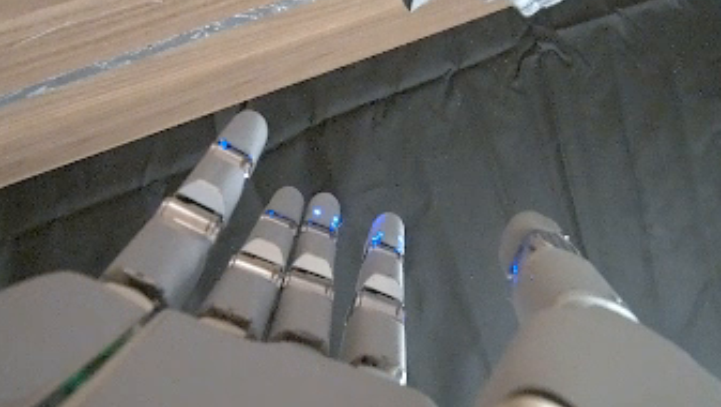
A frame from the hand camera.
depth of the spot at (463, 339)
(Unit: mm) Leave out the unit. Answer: 602
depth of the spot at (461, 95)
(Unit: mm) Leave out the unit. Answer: 602
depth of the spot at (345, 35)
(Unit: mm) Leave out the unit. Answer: 442
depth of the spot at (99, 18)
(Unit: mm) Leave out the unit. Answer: 235
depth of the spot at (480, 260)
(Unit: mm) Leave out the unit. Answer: 605
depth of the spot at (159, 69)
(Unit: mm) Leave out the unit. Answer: 340
